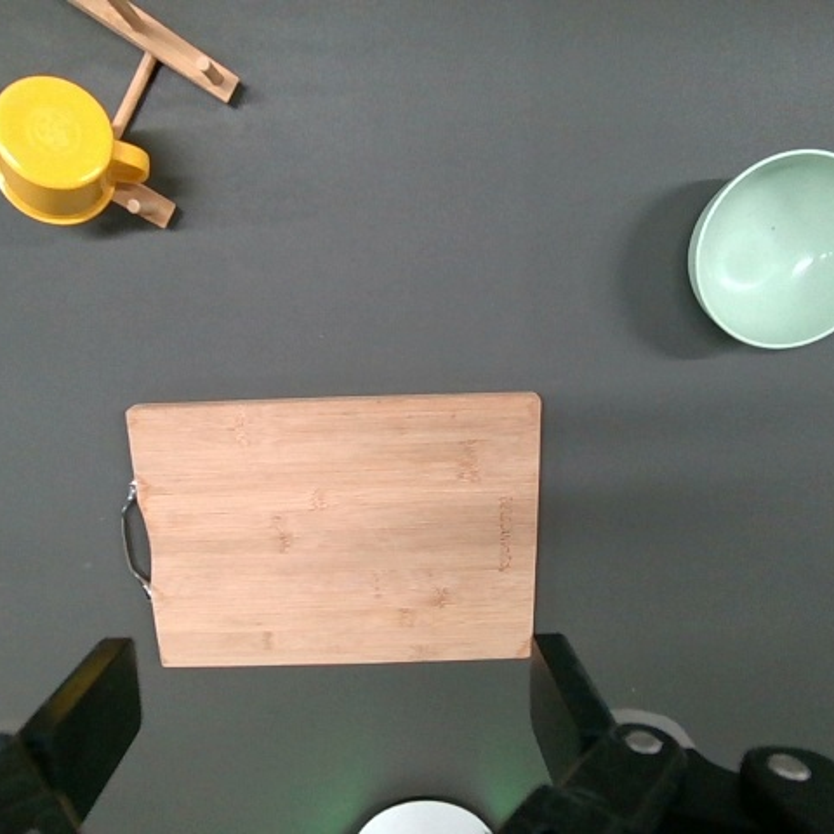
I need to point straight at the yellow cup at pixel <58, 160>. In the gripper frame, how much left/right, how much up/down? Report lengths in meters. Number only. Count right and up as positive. [-0.181, 0.198]
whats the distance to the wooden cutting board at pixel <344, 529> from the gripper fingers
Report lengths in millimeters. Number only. 401
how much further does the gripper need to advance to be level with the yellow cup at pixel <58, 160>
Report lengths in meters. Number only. 0.251
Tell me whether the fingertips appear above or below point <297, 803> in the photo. above
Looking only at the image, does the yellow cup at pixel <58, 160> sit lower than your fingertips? no
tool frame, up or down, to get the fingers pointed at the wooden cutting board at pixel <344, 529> down
